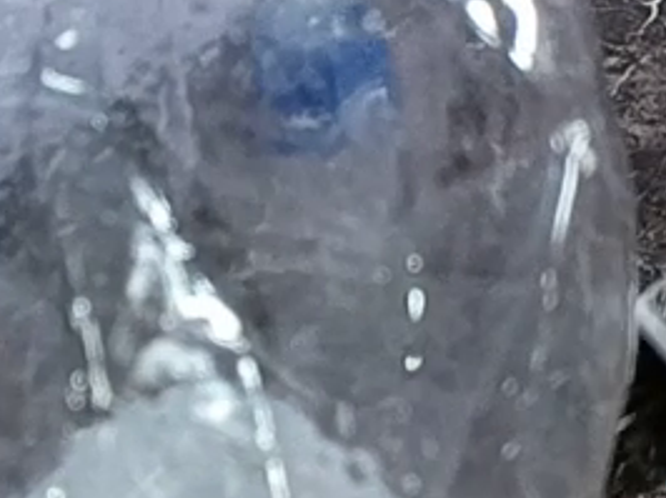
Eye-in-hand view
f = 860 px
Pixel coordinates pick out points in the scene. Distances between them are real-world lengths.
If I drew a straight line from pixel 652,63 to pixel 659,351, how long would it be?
About 0.511 metres.
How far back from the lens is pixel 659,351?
About 0.177 metres.
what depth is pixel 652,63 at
About 0.628 metres.
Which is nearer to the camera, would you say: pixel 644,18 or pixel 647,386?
Pixel 647,386.
